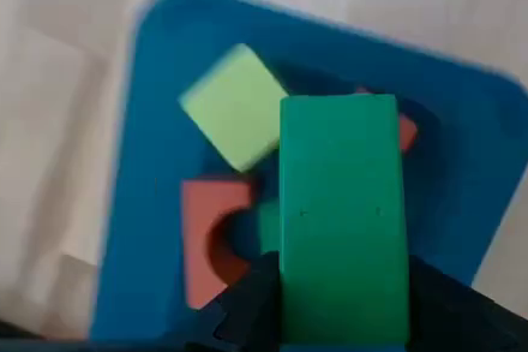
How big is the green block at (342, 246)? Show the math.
True span ≈ 5.7 cm
Opposite edges: (339, 97), (345, 344)
Span in pixels = √((345 - 339)² + (344 - 97)²) = 247 px
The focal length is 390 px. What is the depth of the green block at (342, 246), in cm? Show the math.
Distance = focal length × true span / span in pixels = 390 × 5.7 / 247 = 9.0 cm
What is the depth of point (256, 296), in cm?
7.7
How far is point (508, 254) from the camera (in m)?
0.19
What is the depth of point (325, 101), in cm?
9.4
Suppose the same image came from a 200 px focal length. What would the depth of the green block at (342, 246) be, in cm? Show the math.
Distance = focal length × true span / span in pixels = 200 × 5.7 / 247 = 4.6 cm
